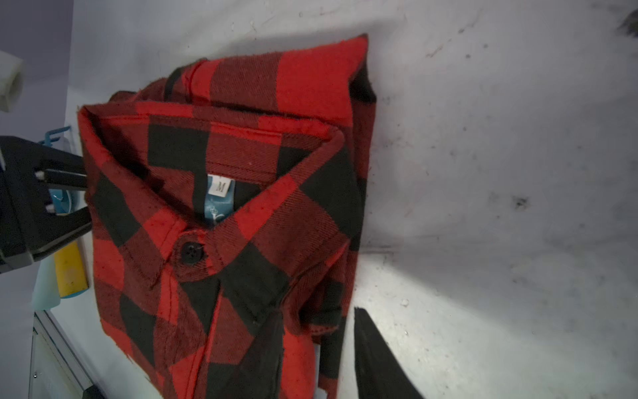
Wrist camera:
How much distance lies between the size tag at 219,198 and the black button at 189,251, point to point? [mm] 34
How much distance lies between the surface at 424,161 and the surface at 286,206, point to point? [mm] 75
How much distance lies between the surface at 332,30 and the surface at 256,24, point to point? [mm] 61
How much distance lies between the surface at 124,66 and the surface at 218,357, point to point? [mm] 283
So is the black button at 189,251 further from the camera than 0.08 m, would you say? yes
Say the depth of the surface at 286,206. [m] 0.103
